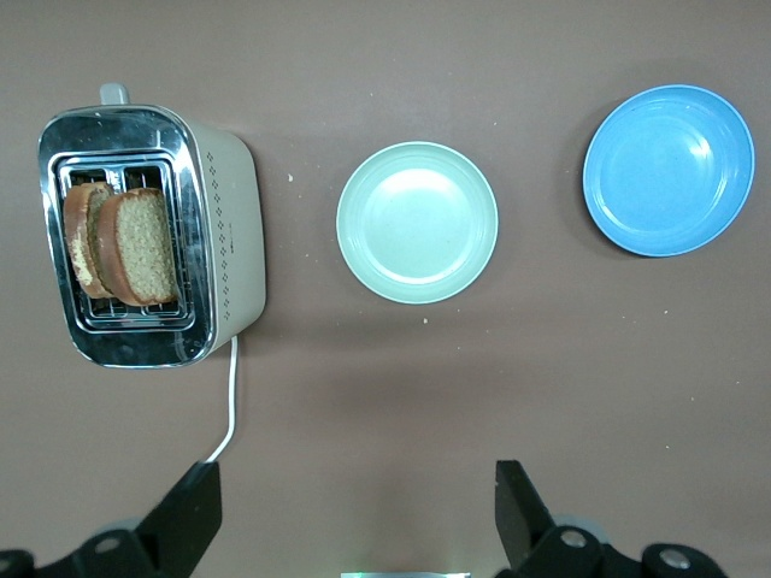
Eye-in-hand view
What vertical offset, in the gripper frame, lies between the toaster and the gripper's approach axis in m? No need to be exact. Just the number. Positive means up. +0.13
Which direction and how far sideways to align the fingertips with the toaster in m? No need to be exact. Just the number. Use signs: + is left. +0.16
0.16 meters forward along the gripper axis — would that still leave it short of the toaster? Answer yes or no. Yes
